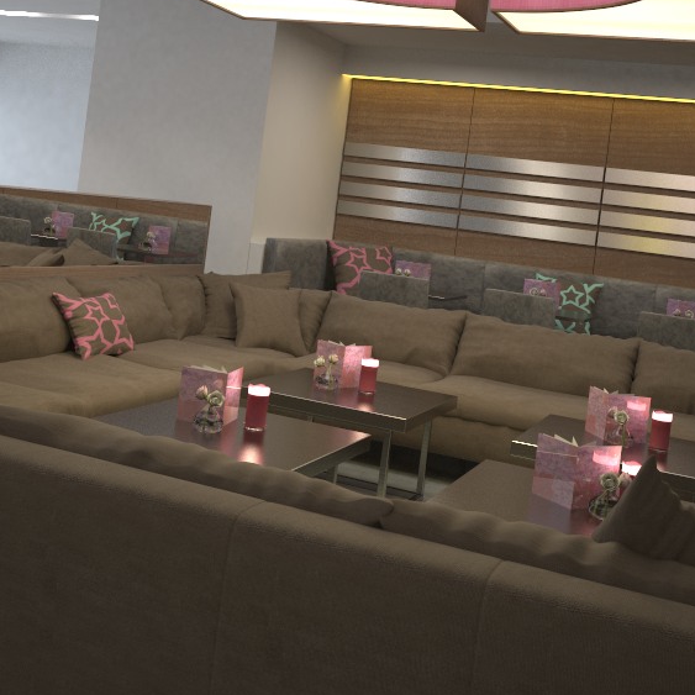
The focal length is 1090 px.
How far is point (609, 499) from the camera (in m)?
2.693
